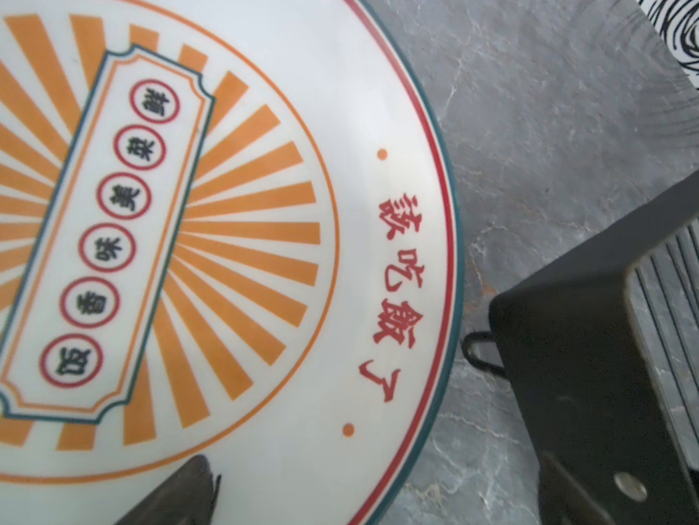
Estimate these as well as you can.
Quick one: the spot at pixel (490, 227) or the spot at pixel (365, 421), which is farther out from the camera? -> The spot at pixel (490, 227)
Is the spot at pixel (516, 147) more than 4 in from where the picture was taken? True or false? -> True
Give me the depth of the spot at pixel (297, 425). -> 4.4 in
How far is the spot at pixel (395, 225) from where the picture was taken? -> 5.2 in
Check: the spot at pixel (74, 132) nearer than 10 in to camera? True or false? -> True
